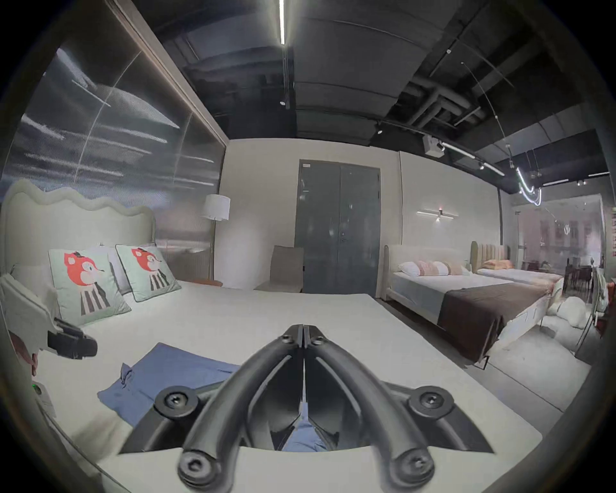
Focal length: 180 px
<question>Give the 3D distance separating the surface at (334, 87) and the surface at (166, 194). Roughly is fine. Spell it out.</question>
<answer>Eight feet.</answer>
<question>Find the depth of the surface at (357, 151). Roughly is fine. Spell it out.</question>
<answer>Ten feet.</answer>
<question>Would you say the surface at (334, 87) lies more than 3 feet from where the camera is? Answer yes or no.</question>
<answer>Yes.</answer>
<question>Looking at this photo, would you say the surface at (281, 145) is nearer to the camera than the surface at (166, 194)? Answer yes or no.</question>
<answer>No.</answer>
